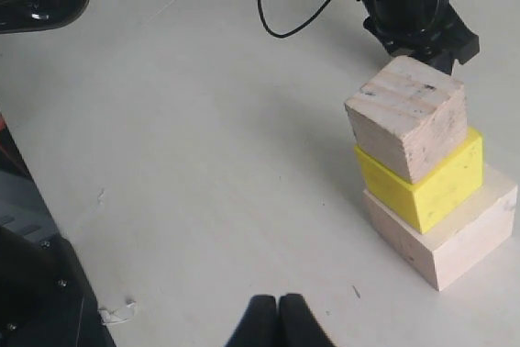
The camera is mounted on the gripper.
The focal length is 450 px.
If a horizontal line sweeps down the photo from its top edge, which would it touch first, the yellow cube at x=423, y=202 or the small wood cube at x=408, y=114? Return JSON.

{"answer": "the small wood cube"}

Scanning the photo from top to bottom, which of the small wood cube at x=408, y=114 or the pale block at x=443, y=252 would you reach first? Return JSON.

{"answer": "the small wood cube"}

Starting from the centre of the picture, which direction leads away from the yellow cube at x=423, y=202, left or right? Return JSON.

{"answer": "left"}

